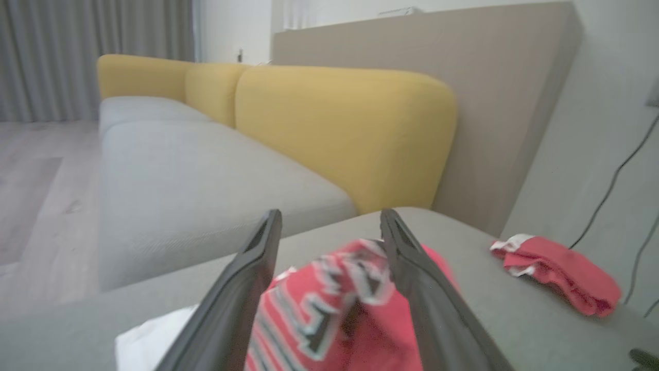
When the surface at [206, 22] and the surface at [190, 234] are compared by distance to the camera, the closer is the surface at [190, 234].
The distance from the surface at [226, 64] to the surface at [166, 19] is 1.913 metres.
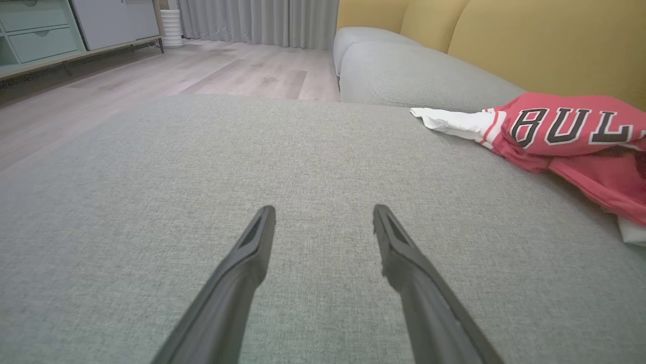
When the surface at [118, 125] and the surface at [232, 202] are compared by distance to the camera, the closer is the surface at [232, 202].
The distance from the surface at [128, 70] to the surface at [118, 125] is 2.141 metres.
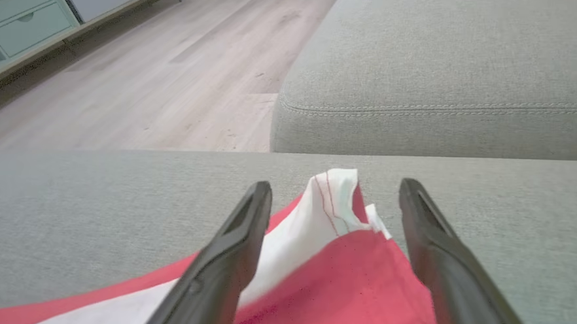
When the surface at [169, 48] and the surface at [275, 45] are compared by distance to the camera, the closer is the surface at [275, 45].
The distance from the surface at [8, 168] to the surface at [275, 45] is 1.289 metres.
